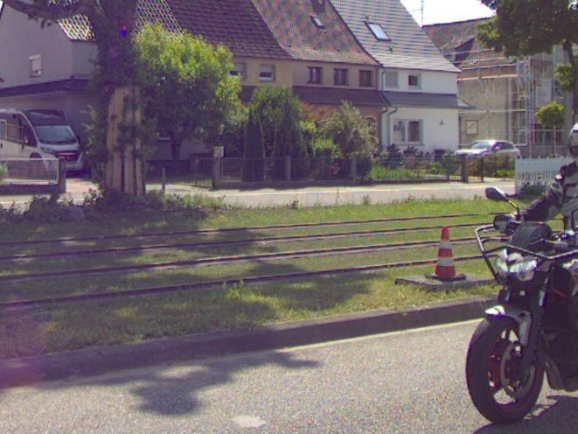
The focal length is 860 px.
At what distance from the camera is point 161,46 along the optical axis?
33.4 m

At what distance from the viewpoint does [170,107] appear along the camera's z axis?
1318 inches

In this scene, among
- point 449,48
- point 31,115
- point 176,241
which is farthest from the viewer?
point 449,48

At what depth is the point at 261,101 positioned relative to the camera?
1356 inches

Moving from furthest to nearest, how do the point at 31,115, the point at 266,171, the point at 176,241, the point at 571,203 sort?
the point at 31,115
the point at 266,171
the point at 176,241
the point at 571,203

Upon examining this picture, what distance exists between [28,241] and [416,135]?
4133 centimetres

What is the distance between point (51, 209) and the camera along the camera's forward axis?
1489cm

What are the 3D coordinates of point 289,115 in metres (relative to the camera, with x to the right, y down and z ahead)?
(-0.02, -3.47, 31.58)

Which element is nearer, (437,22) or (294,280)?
(294,280)

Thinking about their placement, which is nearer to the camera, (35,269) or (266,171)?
(35,269)

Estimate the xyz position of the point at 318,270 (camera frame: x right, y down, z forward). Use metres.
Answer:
(0.30, 0.57, 9.99)

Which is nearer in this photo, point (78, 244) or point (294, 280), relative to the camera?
point (294, 280)

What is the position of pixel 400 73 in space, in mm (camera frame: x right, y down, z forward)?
(6077, -7775, 50418)

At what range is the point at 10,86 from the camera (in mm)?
39135

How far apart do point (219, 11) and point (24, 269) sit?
3629 centimetres

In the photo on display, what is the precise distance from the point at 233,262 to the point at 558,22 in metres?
19.6

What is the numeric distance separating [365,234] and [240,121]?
21.2 metres

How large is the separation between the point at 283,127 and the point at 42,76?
1252cm

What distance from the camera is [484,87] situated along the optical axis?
58.2 metres

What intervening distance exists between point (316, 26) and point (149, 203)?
3351 cm

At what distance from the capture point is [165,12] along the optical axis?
40.9 meters

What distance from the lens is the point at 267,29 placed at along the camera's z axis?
1789 inches

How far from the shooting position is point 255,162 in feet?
99.8
